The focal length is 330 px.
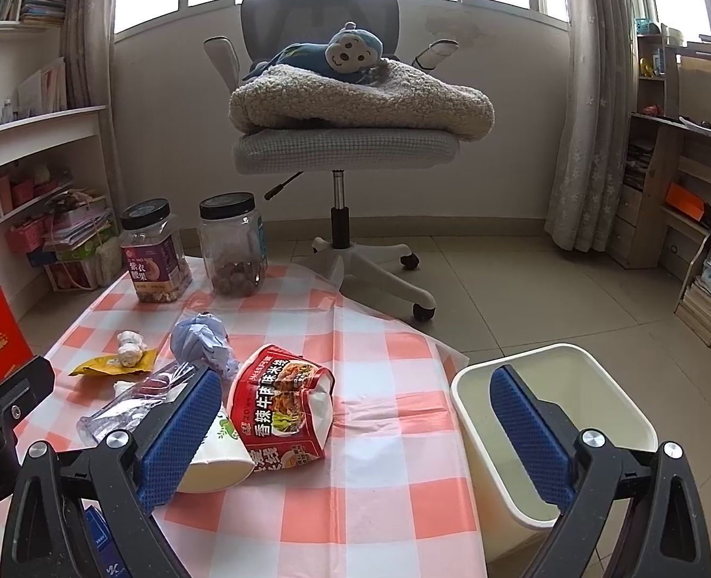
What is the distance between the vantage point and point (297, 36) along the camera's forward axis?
0.813m

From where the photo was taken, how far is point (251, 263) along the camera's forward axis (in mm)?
526

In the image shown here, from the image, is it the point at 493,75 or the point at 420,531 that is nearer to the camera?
the point at 420,531

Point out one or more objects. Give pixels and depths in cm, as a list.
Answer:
- bin [594, 389]: 35.1 cm
- cloth [358, 518]: 22.9 cm

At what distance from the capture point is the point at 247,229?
1.610ft

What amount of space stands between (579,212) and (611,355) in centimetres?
67.9

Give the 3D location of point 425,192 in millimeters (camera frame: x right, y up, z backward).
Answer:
(299, 412, -1353)

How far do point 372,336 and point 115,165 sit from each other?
1371mm

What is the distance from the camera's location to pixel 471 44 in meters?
1.026

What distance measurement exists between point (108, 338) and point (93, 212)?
100.4 cm

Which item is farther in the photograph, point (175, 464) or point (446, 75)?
point (446, 75)

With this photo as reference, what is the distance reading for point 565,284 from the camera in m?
1.050

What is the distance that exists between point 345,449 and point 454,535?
13.4cm

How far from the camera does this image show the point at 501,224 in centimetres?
140.9

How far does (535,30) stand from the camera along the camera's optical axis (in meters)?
0.965

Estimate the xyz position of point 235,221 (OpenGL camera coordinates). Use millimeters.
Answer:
(-185, 103, -479)

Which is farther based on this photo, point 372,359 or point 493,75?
point 493,75

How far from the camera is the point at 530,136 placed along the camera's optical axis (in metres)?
1.223
